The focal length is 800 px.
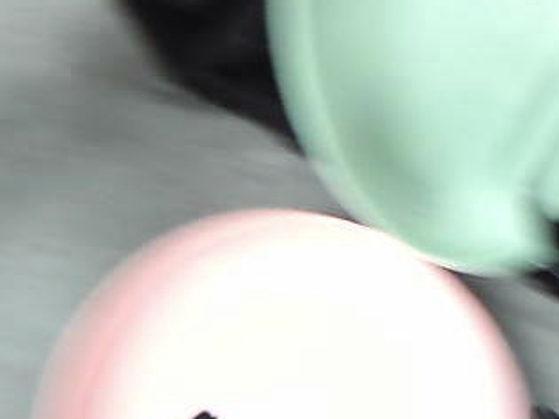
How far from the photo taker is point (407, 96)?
336 mm

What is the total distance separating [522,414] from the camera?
0.340 m

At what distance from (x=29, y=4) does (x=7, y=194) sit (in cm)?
13.6

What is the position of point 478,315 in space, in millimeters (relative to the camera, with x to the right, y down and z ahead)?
(86, 46, 340)

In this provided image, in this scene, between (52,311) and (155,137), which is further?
(155,137)

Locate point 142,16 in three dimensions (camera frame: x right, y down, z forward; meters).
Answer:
(-0.068, -0.097, 0.422)

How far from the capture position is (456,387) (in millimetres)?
348

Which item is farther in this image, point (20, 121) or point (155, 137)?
point (20, 121)

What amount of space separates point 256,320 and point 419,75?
0.142 meters

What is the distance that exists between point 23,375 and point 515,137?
0.890ft

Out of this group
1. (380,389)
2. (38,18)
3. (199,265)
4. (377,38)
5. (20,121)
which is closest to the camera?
(377,38)

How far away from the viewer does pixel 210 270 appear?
40.4cm

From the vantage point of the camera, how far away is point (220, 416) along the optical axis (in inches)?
14.85

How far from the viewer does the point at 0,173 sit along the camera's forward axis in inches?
19.02

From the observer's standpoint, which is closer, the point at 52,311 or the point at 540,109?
the point at 540,109

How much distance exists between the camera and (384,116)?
0.327 meters

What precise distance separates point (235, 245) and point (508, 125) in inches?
5.76

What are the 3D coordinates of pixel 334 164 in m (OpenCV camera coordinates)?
(0.020, -0.016, 0.287)

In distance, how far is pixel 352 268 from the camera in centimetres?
37.9

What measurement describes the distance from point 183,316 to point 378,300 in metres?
0.099

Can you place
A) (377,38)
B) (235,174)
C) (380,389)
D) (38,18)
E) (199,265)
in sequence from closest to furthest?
(377,38)
(380,389)
(199,265)
(235,174)
(38,18)

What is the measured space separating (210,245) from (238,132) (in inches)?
2.96

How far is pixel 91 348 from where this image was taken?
1.345 ft
